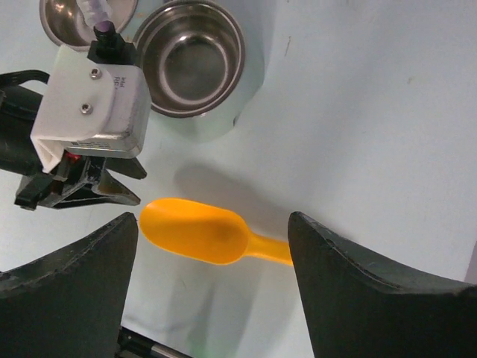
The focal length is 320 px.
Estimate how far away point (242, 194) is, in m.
0.381
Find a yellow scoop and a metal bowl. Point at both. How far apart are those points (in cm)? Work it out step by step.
Yellow scoop: at (197, 230), depth ≈ 36.9 cm
Metal bowl: at (189, 41), depth ≈ 38.5 cm
Gap across the image ≈ 22.5 cm
Depth gap = 38.5 - 36.9 = 1.6 cm
Distance = sqrt(gap across the image^2 + depth gap^2) = sqrt(22.5^2 + 1.6^2) = 22.6 cm
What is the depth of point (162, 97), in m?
0.383
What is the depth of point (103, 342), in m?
0.105
